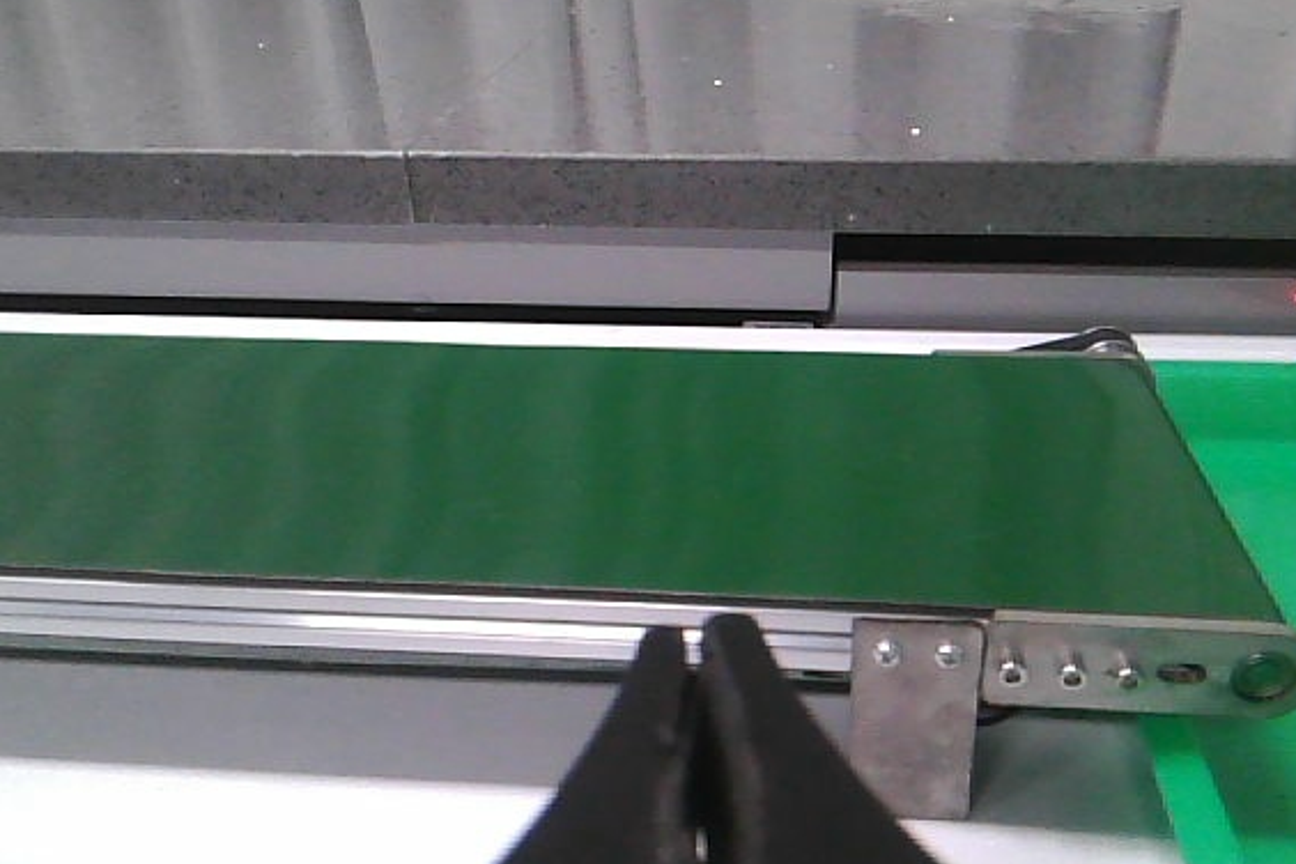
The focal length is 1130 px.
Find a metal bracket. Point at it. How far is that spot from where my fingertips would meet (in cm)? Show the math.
Where the fingertips would meet: at (717, 708), depth ≈ 11.7 cm
Metal bracket: at (913, 667), depth ≈ 29.7 cm
Ahead = object depth − fingertip depth = 29.7 − 11.7 = 18.0 cm
Right of the fingertips ≈ 5.6 cm
Down from the fingertips ≈ 3.8 cm
Total distance = √(ahead² + right² + down²) = √(18.0² + 5.6² + 3.8²) = 19.2 cm
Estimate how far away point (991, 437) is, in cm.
36.9
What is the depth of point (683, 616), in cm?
29.9
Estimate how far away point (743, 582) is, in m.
0.303
